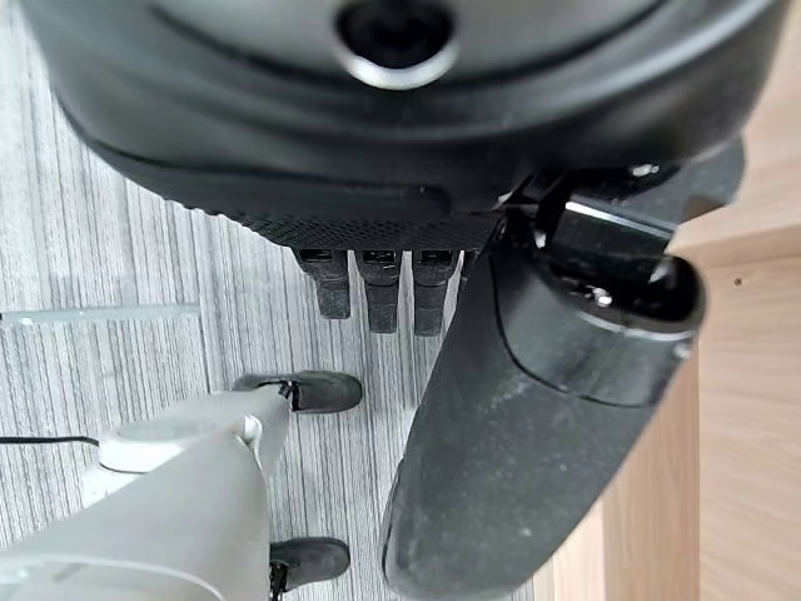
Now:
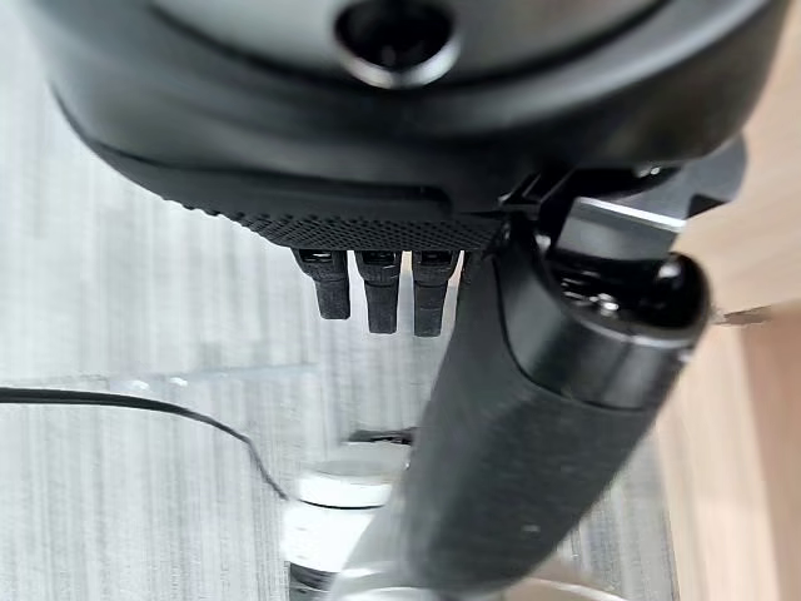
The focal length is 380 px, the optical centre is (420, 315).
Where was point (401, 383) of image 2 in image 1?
[293, 327]
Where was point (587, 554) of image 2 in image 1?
hidden
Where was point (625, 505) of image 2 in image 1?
hidden
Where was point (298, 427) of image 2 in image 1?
[176, 372]
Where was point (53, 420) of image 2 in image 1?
out of view
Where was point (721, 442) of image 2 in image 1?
hidden
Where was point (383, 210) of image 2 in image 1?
on the gripper
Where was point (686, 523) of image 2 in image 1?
hidden
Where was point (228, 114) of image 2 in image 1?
on the gripper
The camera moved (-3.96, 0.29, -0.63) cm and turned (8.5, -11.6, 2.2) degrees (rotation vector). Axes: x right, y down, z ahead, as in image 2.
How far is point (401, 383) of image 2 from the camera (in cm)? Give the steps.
In image 1: (293, 327)
Lens distortion: small
With the camera's turn undone = (293, 327) rotated by (-8.5, 11.6, -2.2) degrees = (375, 386)
Shift in x = 375 − 401 = -26 px
Pixels from centre = 375 − 420 = -45 px
Depth = (focal length × move right − pixels from centre × move ahead) / shift = (380 × (-3.96) − (-45) × (-0.63)) / (-26) = (-1504.8 − 28.35) / (-26) = -1533.15 / (-26) = 59.0 cm
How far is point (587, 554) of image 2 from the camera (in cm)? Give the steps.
In image 1: hidden, so can't triangulate
Depth by eye ≈ 56.0 cm
